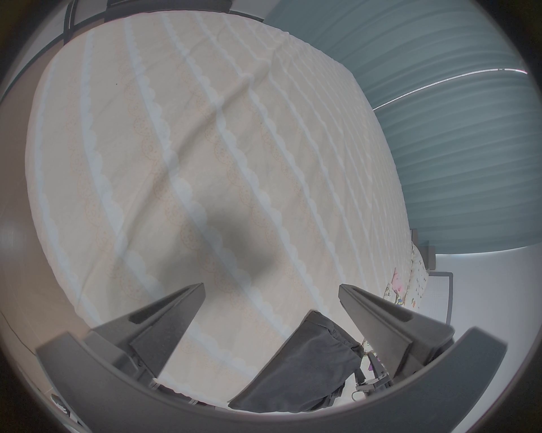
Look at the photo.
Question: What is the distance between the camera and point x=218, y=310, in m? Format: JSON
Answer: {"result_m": 0.134}

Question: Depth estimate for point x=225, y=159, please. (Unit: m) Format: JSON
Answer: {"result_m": 0.156}

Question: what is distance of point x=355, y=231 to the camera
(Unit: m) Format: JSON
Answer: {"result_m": 0.308}

